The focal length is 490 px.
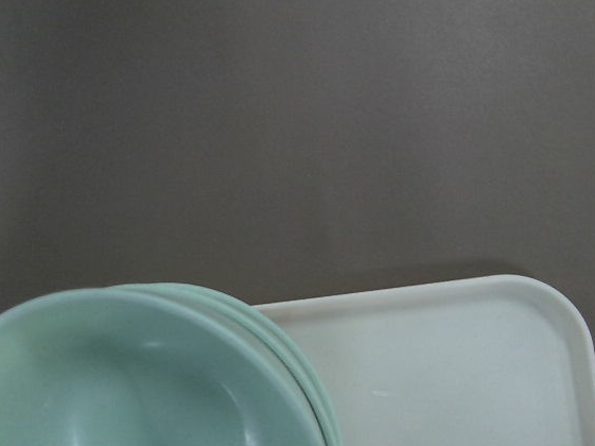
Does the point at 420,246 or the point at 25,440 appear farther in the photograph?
the point at 420,246

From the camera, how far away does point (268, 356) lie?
20.9 centimetres

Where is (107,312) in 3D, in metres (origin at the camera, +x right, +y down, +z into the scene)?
(-0.074, 0.035, 0.189)

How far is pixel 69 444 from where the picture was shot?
19.5cm

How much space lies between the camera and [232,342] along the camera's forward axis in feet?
0.65

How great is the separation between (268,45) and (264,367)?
0.513 ft

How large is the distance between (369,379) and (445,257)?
0.07 meters

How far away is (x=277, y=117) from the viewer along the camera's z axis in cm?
24.5

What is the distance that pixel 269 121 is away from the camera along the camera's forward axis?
0.24 m

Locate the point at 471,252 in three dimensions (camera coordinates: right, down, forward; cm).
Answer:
(8.0, 1.4, 22.8)

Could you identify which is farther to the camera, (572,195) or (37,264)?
(37,264)

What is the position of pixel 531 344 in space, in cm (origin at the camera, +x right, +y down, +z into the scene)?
(10.5, 5.4, 22.0)

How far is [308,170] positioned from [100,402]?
0.455 ft

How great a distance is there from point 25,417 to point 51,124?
0.15 m

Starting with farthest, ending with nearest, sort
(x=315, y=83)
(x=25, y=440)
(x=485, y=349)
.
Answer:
(x=315, y=83) → (x=485, y=349) → (x=25, y=440)

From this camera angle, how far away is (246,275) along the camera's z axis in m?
0.24

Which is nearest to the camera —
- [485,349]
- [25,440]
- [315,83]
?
[25,440]

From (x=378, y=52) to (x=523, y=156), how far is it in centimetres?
8.4

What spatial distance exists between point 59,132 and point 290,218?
0.13 metres

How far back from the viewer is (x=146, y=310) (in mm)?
192

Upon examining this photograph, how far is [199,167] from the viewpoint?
24.9cm

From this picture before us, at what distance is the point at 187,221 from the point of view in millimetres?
247

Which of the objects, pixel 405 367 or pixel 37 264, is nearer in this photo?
pixel 405 367
